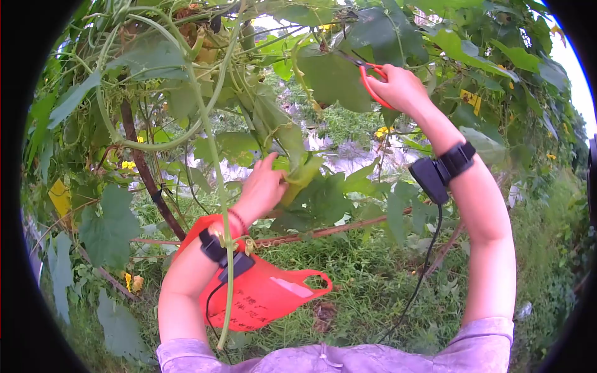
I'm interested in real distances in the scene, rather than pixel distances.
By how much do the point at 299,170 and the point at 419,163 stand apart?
0.23 metres

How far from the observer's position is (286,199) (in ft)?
1.34

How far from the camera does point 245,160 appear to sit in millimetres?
677

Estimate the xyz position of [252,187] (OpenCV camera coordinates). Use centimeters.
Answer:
(-10.3, 0.8, 32.0)

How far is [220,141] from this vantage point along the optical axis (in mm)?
534

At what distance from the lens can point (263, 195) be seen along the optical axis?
31.0 centimetres

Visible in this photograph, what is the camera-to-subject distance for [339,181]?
52.1 centimetres

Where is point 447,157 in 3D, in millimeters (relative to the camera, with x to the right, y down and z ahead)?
(173, -32, 198)

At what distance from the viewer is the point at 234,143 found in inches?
22.17

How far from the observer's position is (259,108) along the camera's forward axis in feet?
1.30

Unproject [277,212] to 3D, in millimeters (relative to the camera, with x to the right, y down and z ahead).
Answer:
(-93, 82, 507)

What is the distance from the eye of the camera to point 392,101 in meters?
0.23

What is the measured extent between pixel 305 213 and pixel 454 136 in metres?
0.44

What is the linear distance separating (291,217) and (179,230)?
353 mm

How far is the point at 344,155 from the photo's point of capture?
2813 millimetres

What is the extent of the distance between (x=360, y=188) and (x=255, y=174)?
1.203ft
